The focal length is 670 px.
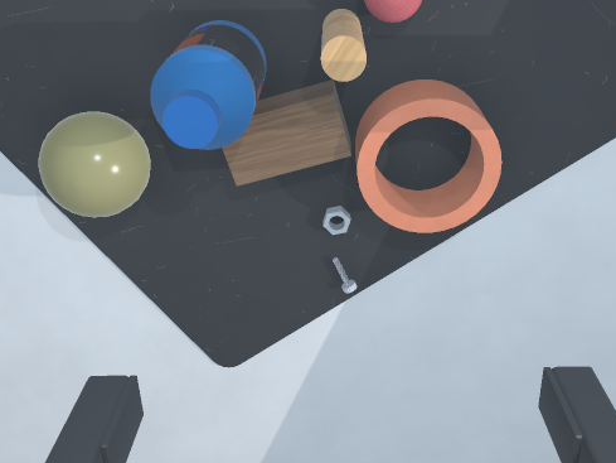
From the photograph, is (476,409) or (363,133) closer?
(363,133)

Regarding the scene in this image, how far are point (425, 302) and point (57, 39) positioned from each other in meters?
0.352

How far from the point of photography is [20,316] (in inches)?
23.42

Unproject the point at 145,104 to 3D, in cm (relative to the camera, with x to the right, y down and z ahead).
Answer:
(-11.9, -9.3, 49.9)

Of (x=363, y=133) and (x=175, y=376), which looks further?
(x=175, y=376)

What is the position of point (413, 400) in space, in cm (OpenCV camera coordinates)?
(9.9, 15.8, 62.8)

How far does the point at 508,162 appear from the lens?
51.1 centimetres

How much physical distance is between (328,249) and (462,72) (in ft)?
0.576

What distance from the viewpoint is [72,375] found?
2.048ft

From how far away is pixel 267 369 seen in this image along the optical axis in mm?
615

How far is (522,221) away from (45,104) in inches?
14.82

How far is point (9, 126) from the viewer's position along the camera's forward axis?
0.511 metres

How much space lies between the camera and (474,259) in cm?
55.5

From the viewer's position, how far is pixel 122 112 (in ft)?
1.649

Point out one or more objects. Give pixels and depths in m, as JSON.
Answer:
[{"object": "cylinder", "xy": [343, 46], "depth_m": 0.386}, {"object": "bottle", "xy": [209, 86], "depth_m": 0.380}, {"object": "block", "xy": [290, 134], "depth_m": 0.468}]

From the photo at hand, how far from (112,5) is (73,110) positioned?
0.084 metres

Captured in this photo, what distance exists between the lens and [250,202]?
0.534 meters
